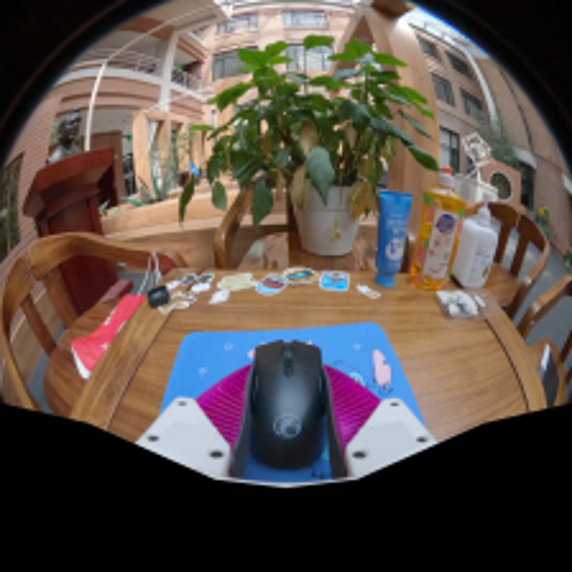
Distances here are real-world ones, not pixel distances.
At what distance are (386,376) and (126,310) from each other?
630 millimetres

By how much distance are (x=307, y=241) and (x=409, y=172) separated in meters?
0.94

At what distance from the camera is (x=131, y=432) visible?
14.4 cm

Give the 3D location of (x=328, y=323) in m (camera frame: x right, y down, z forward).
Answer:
(0.055, 0.050, 0.289)

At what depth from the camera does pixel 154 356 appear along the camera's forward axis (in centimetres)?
23.9

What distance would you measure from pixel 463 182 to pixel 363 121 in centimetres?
569.1

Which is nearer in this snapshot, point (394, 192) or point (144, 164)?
point (394, 192)

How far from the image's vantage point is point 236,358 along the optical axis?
0.789 feet

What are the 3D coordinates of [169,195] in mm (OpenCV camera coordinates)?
(-1538, -1188, 2487)

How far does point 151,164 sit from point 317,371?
614.9 centimetres

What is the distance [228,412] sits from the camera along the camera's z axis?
9.2 centimetres

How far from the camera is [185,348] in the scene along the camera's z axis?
0.25 m

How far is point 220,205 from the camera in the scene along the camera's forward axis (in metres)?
0.83

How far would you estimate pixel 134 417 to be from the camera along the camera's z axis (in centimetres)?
16.1

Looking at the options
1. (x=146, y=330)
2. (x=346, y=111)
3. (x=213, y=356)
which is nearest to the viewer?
(x=213, y=356)

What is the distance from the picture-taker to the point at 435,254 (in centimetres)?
30.9

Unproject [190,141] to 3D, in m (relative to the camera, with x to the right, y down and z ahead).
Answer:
(-2.640, -3.945, 4.761)

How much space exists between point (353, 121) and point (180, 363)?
710mm

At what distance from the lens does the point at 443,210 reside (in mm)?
269

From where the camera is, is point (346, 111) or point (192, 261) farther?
point (192, 261)

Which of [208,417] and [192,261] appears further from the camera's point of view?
[192,261]

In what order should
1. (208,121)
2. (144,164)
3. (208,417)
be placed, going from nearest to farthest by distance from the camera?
1. (208,417)
2. (144,164)
3. (208,121)

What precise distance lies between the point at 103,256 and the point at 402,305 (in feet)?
2.79
